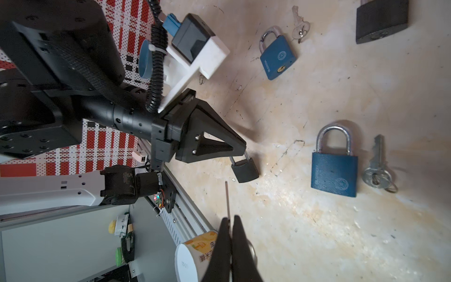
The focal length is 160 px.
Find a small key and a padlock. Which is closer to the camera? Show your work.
Small key: pixel (301, 29), depth ≈ 18.7 cm
Padlock: pixel (334, 168), depth ≈ 14.8 cm
Depths: 14.8 < 18.7
Answer: padlock
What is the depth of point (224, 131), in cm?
19.1
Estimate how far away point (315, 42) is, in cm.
17.5
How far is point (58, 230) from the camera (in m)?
0.615
